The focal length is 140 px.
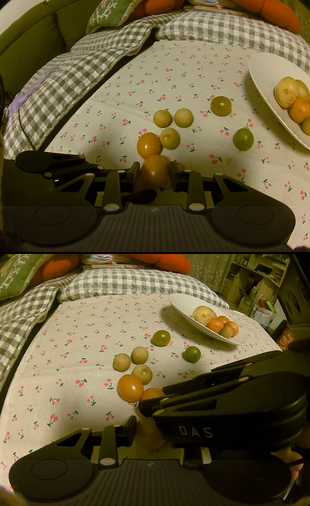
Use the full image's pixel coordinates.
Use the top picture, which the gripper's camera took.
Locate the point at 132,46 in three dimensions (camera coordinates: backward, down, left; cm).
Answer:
(-35.6, -24.5, 6.0)

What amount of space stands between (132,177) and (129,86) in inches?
9.17

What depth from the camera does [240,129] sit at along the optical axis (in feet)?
0.511

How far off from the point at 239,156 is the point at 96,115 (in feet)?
0.830

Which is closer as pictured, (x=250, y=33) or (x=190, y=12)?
(x=250, y=33)

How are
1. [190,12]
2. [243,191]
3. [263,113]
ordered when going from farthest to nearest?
[190,12]
[263,113]
[243,191]

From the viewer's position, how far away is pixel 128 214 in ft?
0.171

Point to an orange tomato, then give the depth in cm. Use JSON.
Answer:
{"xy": [148, 145], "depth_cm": 17.2}

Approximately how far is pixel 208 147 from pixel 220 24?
349 millimetres

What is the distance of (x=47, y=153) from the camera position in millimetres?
127

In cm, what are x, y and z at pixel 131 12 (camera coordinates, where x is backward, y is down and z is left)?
(-38.4, -43.5, 8.1)

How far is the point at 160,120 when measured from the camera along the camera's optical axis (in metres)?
0.199

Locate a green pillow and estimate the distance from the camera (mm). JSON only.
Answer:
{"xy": [110, 14], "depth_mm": 369}

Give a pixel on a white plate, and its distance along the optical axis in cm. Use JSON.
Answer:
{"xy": [265, 77], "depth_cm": 17.4}

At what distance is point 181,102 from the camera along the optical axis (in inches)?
9.00

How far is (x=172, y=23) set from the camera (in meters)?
0.343

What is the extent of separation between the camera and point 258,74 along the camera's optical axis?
0.168m

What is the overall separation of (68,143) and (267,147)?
1.092 ft

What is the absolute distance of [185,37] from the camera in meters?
0.352

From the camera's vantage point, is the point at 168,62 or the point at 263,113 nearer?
the point at 263,113
